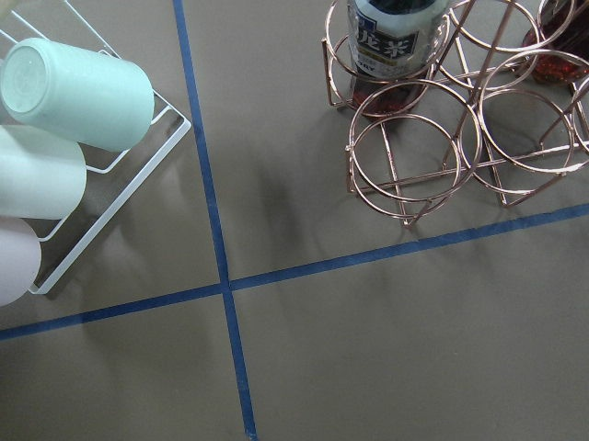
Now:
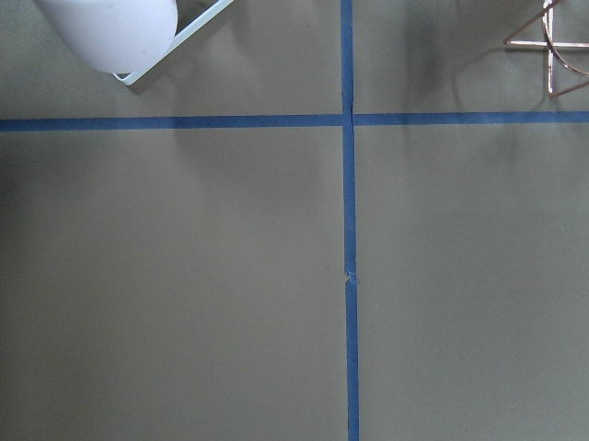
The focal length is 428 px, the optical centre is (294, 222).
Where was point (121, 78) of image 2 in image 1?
[35, 291]
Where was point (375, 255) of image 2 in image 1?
[272, 413]
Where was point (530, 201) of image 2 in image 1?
[415, 332]
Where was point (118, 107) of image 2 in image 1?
[38, 313]
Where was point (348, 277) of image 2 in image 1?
[250, 438]
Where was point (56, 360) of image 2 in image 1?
out of view
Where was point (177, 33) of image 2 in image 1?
[78, 244]
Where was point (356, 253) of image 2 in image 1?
[253, 413]
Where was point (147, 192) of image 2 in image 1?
[65, 383]
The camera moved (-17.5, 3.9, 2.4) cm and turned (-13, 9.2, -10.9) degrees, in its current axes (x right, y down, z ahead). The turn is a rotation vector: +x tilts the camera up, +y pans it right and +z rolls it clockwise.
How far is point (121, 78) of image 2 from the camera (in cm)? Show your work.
In image 1: (35, 291)
Lens distortion: small
Without the rotation = (35, 291) rotated by (13, -9.2, 10.9) degrees = (-71, 132)
Parallax in x = -71 - 121 = -192 px
Pixels from centre = -71 - 294 = -365 px
Depth = (focal length × move right - pixels from centre × move ahead) / parallax = (428 × (-17.5) - (-365) × 2.4) / (-192) = (-7490 - (-876)) / (-192) = -6614 / (-192) = 34.4 cm
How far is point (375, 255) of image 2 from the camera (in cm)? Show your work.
In image 1: (272, 413)
Lens distortion: small
Without the rotation = (272, 413) rotated by (13, -9.2, 10.9) degrees = (180, 296)
Parallax in x = 180 - 375 = -195 px
Pixels from centre = 180 - 294 = -114 px
Depth = (focal length × move right - pixels from centre × move ahead) / parallax = (428 × (-17.5) - (-114) × 2.4) / (-195) = (-7490 - (-273.6)) / (-195) = -7216.4 / (-195) = 37.0 cm
